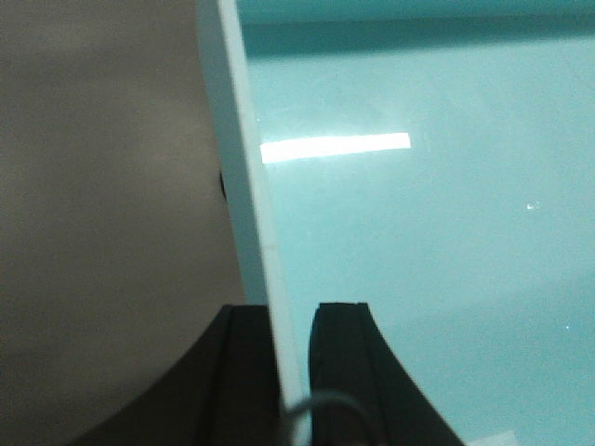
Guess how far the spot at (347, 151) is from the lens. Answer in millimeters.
It's roughly 210 millimeters from the lens.
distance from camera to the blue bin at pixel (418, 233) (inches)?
The depth is 8.2 inches.
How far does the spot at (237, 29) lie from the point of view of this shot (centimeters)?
That's 12.2 centimeters.
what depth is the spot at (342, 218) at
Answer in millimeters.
Roughly 201 millimeters.
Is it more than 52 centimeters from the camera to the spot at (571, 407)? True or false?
False
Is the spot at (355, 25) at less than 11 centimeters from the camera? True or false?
False
